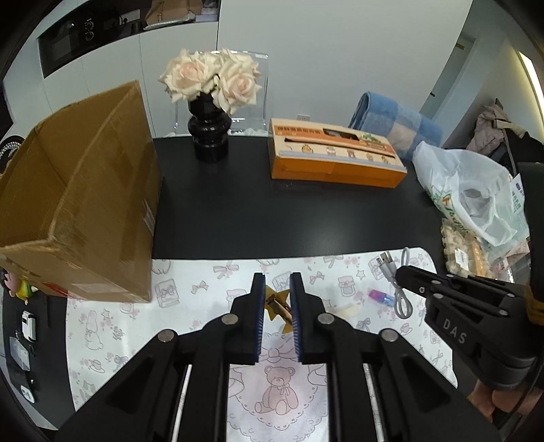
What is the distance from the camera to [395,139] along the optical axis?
688mm

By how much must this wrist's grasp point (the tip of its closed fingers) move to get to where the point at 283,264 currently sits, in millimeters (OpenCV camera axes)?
(11, 31, 212)

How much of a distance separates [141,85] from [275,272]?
4.084 ft

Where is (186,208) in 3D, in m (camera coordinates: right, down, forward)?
(-0.169, -0.030, 0.366)

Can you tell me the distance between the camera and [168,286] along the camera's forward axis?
11.39 inches

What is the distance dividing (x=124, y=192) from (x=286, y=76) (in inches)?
43.71

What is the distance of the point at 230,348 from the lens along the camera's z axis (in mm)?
64

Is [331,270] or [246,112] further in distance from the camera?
[246,112]

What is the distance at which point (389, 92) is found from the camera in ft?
3.425

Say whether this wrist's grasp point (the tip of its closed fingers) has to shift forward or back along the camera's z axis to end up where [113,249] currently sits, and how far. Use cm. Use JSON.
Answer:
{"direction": "forward", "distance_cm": 4.7}

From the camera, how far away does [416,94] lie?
102.8cm

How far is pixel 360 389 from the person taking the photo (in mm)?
40

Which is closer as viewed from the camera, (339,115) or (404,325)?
(404,325)

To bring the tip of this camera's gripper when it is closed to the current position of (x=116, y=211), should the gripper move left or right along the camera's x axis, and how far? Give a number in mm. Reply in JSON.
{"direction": "left", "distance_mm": 185}

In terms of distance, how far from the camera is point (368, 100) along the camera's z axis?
589 millimetres

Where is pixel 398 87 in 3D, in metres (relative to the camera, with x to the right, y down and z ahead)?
(0.812, -0.917, 1.000)

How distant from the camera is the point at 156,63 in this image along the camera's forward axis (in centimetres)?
71.8

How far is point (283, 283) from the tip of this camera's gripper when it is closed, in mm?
205

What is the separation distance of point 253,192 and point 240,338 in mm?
357

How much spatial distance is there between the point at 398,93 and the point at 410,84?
0.387 feet

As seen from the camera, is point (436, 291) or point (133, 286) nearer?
point (436, 291)

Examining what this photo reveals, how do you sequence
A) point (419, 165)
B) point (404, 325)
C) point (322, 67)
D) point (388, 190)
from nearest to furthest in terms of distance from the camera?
point (404, 325), point (388, 190), point (419, 165), point (322, 67)

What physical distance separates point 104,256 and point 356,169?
1.529 ft

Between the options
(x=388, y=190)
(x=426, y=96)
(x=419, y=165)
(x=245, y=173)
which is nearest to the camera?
(x=245, y=173)

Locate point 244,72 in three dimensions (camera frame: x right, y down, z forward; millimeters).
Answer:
(-52, -241, 266)

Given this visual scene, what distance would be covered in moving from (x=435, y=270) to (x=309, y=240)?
0.334 meters

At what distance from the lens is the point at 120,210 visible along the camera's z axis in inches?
7.89
